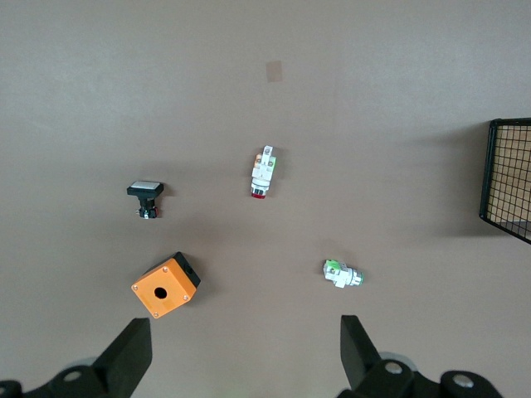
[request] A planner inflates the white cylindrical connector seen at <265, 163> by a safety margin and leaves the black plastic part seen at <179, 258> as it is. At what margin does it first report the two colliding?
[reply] 0.173 meters
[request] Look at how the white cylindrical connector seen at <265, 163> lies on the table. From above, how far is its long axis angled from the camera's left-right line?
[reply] 77°
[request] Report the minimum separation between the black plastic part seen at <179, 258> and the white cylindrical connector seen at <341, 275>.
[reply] 0.221 meters
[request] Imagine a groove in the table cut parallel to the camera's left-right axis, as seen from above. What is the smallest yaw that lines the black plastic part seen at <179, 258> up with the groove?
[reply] 56°
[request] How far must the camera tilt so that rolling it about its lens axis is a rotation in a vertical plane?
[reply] 75°
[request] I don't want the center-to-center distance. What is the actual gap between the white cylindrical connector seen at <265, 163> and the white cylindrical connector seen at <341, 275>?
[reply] 0.153 meters
